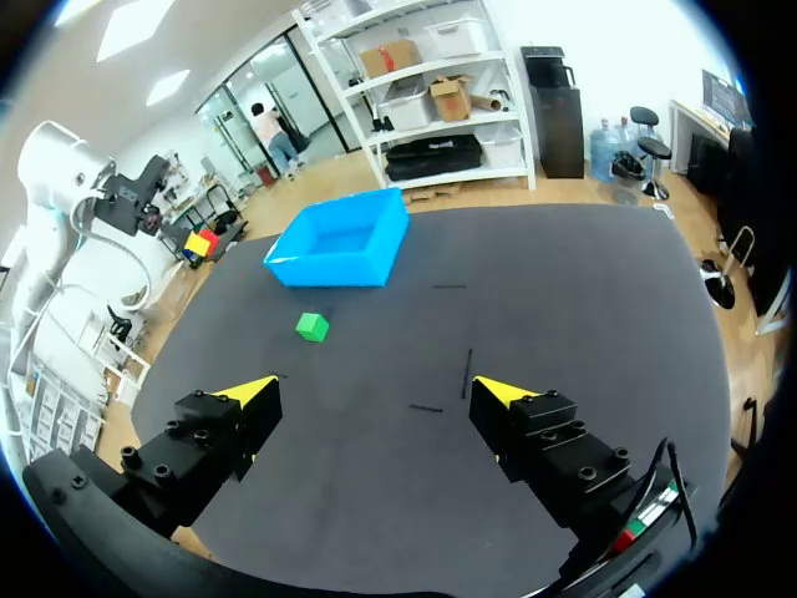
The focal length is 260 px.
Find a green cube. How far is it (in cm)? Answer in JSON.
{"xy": [313, 327], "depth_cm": 35.4}
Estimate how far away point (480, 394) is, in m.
0.100
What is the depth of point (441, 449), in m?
0.218
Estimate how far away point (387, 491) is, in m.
0.205
